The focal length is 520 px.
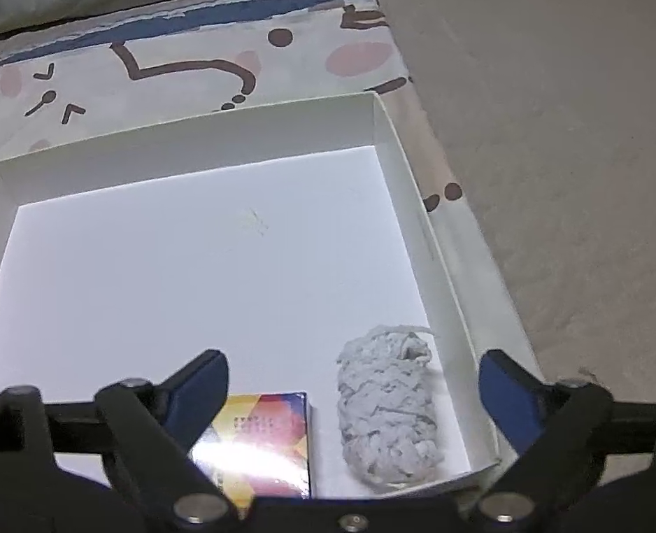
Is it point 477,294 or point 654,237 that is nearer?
point 477,294

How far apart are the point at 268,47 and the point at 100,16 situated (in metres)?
0.325

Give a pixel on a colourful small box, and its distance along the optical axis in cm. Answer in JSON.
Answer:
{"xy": [267, 432], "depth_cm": 25.4}

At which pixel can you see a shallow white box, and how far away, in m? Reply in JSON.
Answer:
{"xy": [180, 154], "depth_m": 0.383}

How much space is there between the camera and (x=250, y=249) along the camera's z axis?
1.145ft

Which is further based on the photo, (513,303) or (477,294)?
(513,303)

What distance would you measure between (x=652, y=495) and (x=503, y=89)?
469 mm

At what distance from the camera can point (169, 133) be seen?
0.369 metres

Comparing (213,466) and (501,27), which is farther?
(501,27)

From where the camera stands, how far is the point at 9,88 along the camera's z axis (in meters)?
0.467

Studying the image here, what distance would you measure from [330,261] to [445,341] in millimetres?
99

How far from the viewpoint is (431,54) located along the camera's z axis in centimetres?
49.7

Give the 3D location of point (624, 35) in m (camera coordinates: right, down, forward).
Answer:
(0.360, -0.279, 0.516)

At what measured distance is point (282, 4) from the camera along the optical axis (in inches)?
21.20

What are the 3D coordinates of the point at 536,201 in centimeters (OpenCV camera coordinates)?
(16.0, -4.8, 37.5)

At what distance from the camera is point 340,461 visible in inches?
10.24

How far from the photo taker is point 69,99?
0.459 m

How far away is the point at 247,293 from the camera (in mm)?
329

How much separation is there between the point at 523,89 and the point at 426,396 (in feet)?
1.136
